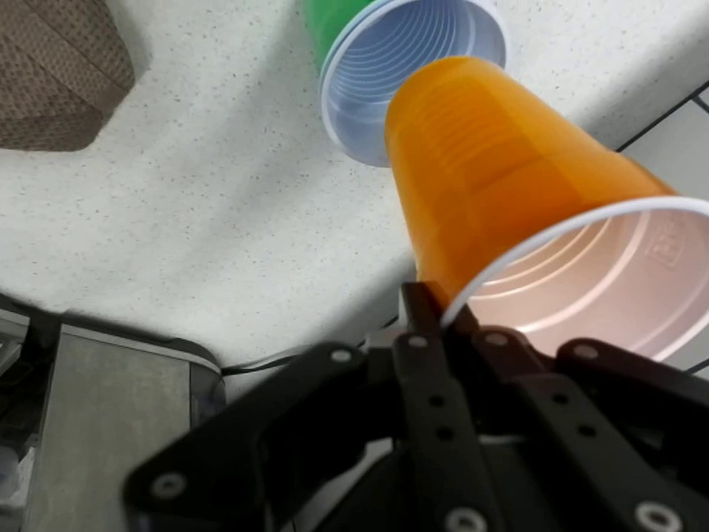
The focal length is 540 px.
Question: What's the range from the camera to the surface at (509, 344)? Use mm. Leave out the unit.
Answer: 129

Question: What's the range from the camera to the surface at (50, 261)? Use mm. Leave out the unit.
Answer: 445

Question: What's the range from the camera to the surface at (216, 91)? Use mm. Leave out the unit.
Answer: 367

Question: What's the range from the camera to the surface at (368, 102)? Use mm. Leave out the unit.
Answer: 284

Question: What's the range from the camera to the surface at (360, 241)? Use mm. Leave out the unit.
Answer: 535

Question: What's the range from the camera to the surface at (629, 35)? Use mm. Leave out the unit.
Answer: 431

